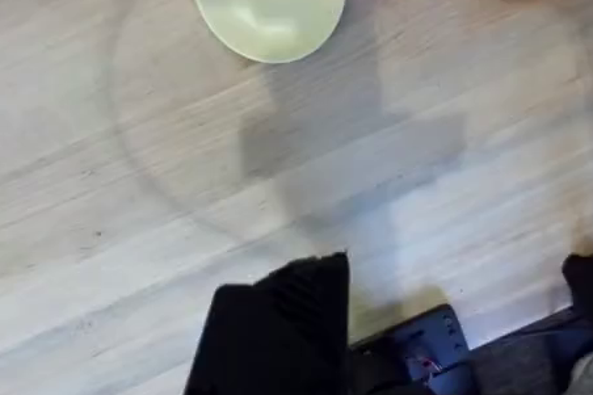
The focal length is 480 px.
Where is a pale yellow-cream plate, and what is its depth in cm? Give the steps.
Location: (272, 20)
Edge pixels: (207, 26), (336, 26)
Span in the image = 336 - 207 = 129 px
Actual span ≈ 10.0 cm
Distance from the camera = focal length × actual span / span in the image = 480 × 10.0 / 129 = 37.2 cm
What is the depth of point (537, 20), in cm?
41.0
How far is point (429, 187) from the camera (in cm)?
45.2
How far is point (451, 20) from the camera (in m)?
0.40
